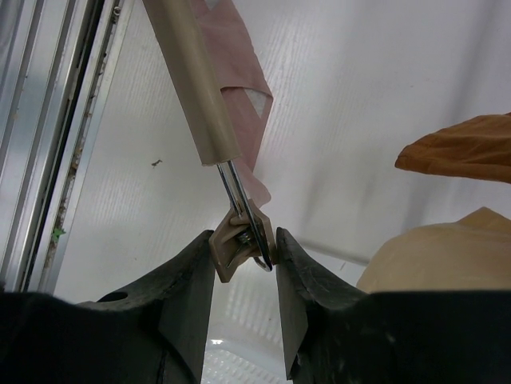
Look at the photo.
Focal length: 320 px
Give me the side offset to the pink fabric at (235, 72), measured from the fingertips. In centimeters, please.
Left by 1.7 cm.
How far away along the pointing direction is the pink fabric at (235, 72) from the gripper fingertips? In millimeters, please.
253 mm.
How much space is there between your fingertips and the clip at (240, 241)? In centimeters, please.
0.8 cm.
